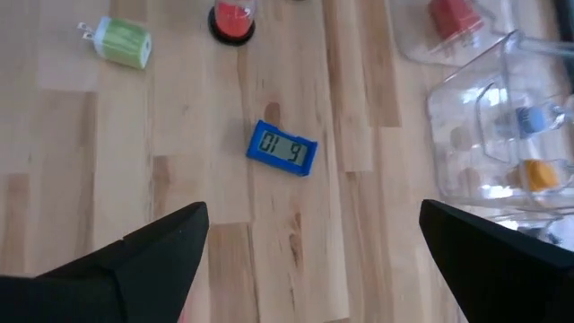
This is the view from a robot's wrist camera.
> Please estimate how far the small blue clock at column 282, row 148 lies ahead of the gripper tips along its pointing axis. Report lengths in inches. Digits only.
6.7
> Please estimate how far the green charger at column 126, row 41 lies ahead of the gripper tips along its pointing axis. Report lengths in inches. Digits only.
6.2
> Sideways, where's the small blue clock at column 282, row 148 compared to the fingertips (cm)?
left: 2.0
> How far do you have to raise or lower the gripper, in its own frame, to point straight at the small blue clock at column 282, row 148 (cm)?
down: 3.1
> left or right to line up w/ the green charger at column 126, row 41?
left
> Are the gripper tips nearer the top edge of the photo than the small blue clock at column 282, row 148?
no
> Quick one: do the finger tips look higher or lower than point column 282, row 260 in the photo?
higher
